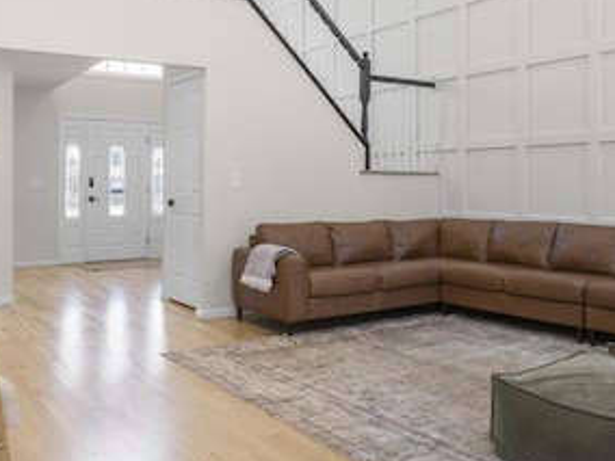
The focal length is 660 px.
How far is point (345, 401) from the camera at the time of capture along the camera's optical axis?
3.66m

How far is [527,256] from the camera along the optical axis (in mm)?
5690

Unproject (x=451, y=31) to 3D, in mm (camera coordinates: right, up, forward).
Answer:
(1508, 2084, 6774)

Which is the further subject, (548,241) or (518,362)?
(548,241)

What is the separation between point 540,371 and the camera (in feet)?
9.75

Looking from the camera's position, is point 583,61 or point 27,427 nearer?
point 27,427

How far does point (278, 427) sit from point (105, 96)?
7.74m

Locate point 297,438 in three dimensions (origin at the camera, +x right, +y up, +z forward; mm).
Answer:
(-44, -983, 3170)

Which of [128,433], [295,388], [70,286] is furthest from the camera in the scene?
[70,286]

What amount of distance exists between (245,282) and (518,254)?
7.83ft

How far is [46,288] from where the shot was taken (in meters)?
7.61

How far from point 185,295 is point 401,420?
11.6ft

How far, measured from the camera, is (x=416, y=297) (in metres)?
5.84

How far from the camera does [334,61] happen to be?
27.3ft

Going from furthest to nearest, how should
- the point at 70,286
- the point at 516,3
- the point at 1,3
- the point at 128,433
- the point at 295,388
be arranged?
the point at 70,286
the point at 516,3
the point at 1,3
the point at 295,388
the point at 128,433

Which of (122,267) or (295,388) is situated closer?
(295,388)

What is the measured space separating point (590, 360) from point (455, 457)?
796 mm

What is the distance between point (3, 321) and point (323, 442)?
384 centimetres

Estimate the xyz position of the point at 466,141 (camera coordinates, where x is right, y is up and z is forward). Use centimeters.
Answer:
(163, 91, 666)

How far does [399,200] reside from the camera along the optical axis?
690 centimetres

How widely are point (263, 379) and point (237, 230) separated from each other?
217 centimetres

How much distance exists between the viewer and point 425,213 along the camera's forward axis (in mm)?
7020

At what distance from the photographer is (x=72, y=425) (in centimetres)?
334
